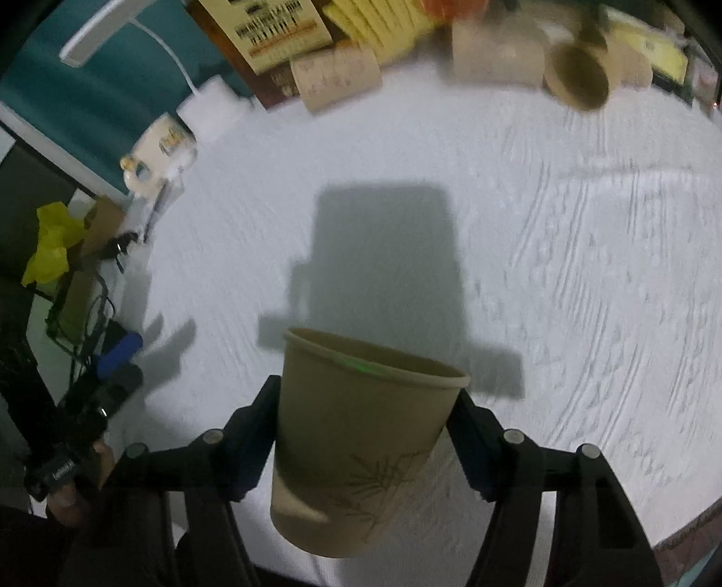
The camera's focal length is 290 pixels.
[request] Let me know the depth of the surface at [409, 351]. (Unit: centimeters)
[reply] 15.2
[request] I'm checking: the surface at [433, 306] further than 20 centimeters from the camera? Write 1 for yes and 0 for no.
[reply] 0
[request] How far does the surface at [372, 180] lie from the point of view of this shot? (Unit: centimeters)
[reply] 20.7
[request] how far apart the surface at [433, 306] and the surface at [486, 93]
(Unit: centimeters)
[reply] 22.5
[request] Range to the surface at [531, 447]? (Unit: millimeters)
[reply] 64
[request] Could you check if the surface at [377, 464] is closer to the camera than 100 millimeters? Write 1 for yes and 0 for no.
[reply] 1
